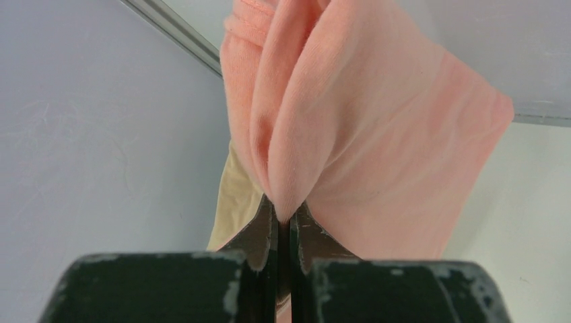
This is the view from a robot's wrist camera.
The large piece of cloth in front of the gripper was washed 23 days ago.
Operator: What is the distance between the camera and the spot at column 377, row 135? [centimetres]
Robot: About 16.4 centimetres.
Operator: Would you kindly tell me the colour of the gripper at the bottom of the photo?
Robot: The gripper is black.
Operator: How far apart, point to point, are the spot at pixel column 326, row 62 and the spot at column 377, row 135? [centimetres]
Robot: About 7.5 centimetres.
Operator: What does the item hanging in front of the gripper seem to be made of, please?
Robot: It seems to be made of soft fabric.
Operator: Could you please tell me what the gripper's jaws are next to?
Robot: The gripper's jaws are next to a bunched-up piece of cloth.
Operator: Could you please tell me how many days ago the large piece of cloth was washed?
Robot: The large piece of cloth was washed 23 days ago.
Operator: Report the depth value at the spot at pixel column 326, row 62. [centimetres]
Robot: About 10.1 centimetres.
